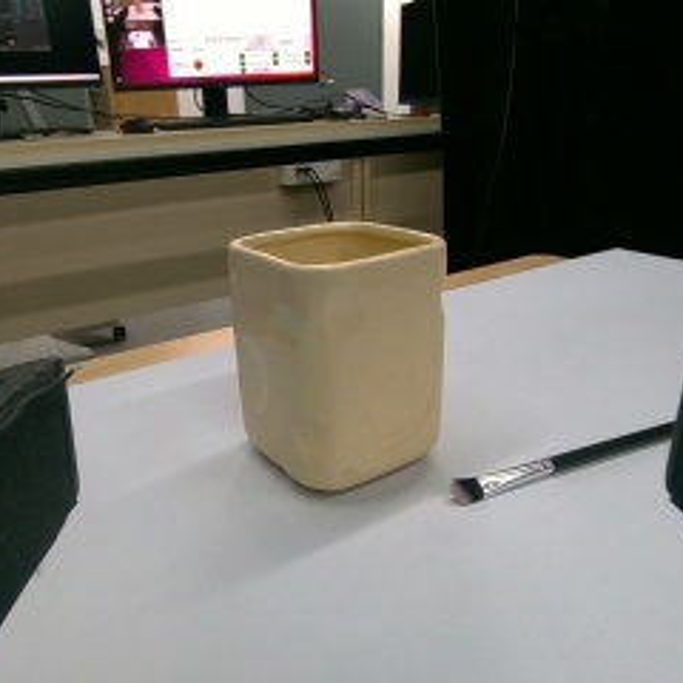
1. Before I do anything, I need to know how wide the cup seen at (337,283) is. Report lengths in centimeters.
9.6 centimeters
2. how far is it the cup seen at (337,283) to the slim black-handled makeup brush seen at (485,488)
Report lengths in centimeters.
12.1 centimeters
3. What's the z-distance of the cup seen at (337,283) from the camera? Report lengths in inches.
9.6 inches
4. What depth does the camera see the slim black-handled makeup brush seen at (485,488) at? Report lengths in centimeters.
28.3 centimeters
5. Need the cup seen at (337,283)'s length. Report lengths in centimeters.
13.6 centimeters
